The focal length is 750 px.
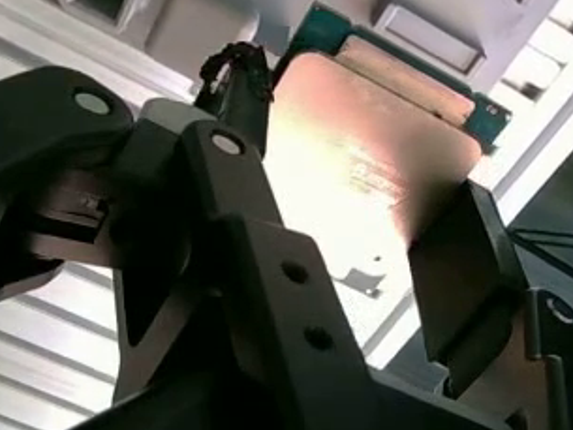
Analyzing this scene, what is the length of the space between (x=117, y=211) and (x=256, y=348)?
4.0cm

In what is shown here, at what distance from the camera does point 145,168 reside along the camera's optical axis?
110 millimetres

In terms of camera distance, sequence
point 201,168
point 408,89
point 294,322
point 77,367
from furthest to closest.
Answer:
point 77,367
point 408,89
point 201,168
point 294,322

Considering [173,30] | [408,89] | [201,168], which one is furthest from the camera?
[173,30]

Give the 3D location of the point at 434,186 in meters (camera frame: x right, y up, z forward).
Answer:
(0.031, 0.006, 0.153)

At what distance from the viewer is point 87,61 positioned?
1.300 ft

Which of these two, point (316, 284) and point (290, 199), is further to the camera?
point (290, 199)

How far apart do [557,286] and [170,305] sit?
1.550 metres

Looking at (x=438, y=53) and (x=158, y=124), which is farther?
(x=438, y=53)

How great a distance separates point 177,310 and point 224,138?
0.032 metres

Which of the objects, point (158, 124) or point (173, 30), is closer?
point (158, 124)

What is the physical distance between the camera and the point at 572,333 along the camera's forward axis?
4.56 inches

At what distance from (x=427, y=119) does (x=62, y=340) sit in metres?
0.417

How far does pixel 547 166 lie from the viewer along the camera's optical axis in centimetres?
41.8

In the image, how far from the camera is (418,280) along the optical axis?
0.511 ft

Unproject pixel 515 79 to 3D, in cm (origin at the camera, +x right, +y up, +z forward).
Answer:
(12.2, 7.2, 39.3)

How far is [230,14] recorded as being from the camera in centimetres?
23.1

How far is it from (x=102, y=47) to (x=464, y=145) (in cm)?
28.7

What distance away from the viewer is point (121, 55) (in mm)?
393

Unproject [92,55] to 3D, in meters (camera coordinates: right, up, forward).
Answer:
(-0.102, 0.085, 0.394)

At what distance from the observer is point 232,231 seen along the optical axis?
0.092 metres

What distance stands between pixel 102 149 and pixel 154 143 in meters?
0.012

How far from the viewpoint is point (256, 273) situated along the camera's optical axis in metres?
0.086
